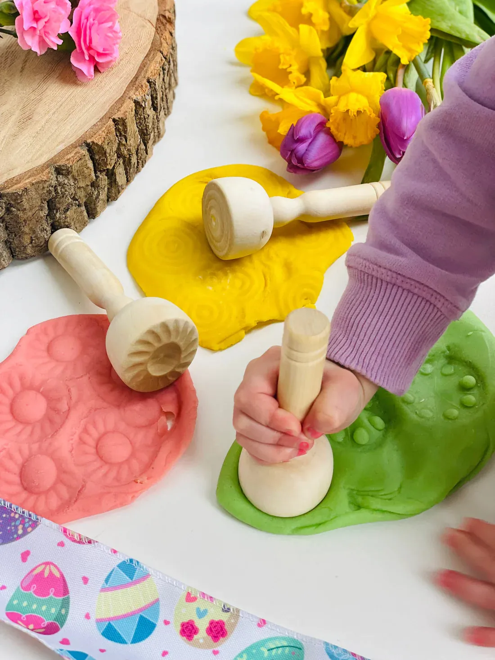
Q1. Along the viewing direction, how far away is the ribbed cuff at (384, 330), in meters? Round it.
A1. 0.47 m.

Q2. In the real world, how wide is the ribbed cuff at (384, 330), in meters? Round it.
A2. Something like 0.05 m.

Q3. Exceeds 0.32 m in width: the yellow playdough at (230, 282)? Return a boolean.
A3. False

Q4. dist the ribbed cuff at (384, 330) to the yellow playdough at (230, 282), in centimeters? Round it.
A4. About 15 cm, straight-line.

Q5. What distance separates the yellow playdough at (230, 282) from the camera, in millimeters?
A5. 590 mm from the camera.

